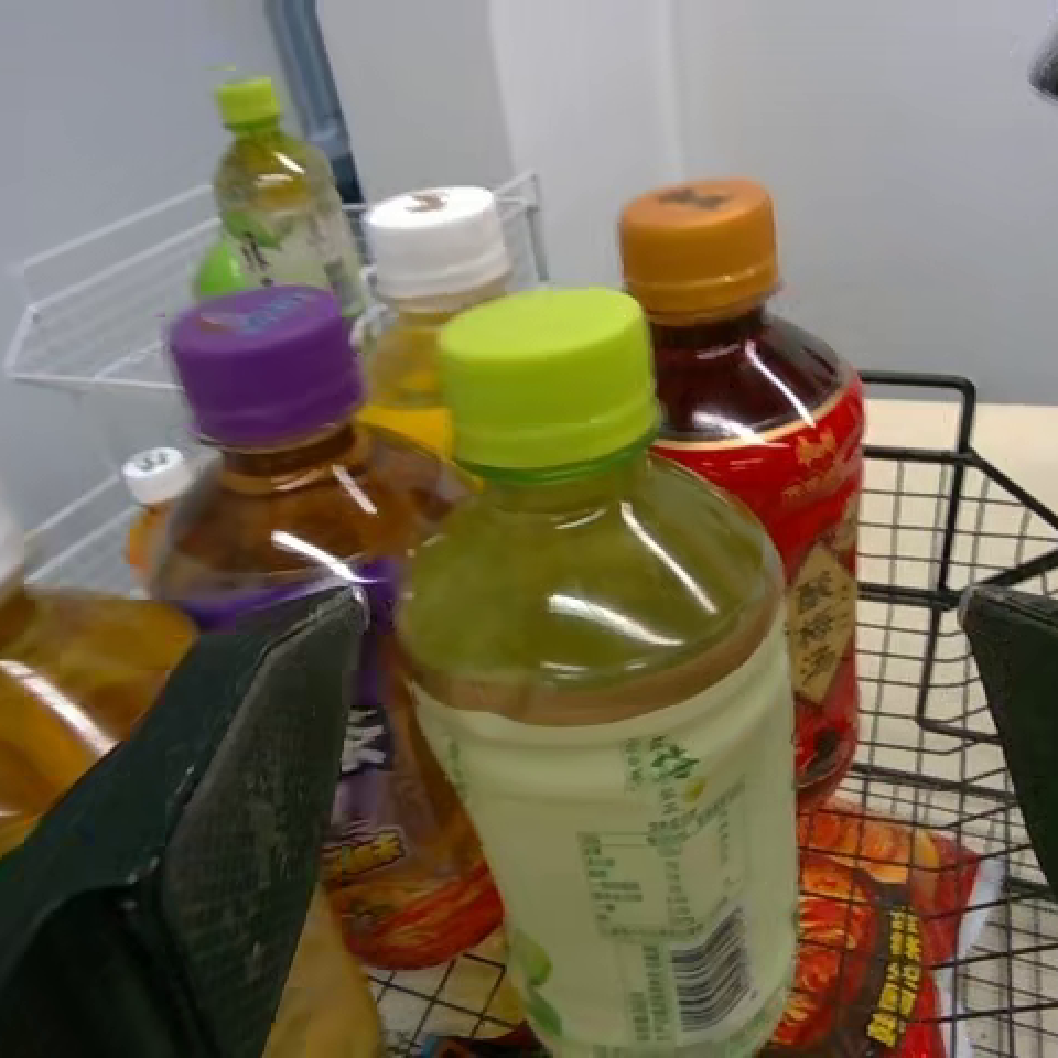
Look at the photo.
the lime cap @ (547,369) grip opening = 0.030 meters.
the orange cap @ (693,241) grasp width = 0.029 meters.
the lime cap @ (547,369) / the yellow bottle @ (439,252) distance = 0.083 meters.
